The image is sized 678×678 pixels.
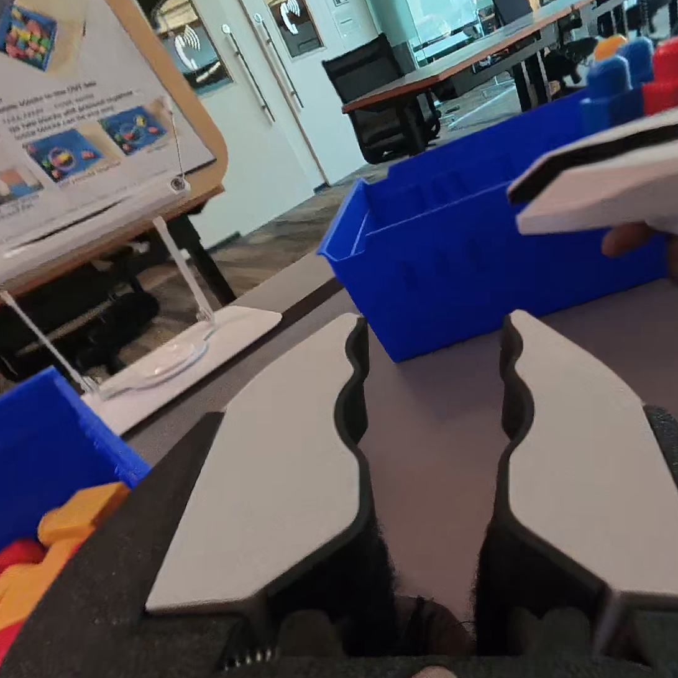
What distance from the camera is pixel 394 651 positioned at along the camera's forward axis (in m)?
0.193

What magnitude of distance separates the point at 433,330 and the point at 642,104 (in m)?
0.202

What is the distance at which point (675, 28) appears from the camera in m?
3.829

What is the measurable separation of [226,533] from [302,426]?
0.023 m

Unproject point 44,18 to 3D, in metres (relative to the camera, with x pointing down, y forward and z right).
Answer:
(-0.276, 0.500, -0.244)

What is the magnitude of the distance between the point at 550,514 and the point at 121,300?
7.201 ft

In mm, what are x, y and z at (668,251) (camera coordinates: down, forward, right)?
(-33, 168, 124)

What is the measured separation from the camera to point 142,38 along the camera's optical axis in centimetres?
53.4

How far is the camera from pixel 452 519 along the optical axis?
23.1cm

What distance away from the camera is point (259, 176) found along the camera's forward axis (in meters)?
5.059

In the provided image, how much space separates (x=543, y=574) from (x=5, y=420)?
0.364 m

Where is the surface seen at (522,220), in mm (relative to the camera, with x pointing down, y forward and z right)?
(-39, 158, 62)

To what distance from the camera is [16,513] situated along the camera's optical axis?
353mm

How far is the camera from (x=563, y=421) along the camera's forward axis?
0.083m

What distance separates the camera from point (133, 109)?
0.524 metres

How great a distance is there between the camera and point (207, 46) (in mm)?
4684
